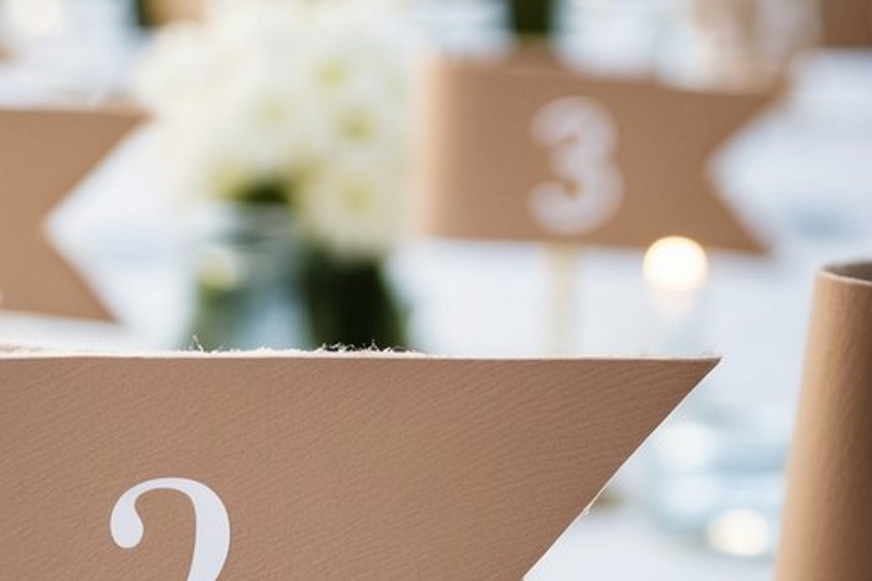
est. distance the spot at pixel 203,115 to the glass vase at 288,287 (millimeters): 54
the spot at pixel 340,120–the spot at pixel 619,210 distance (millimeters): 131
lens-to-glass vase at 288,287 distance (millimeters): 1054
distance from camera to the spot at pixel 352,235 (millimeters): 1037
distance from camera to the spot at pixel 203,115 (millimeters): 1062
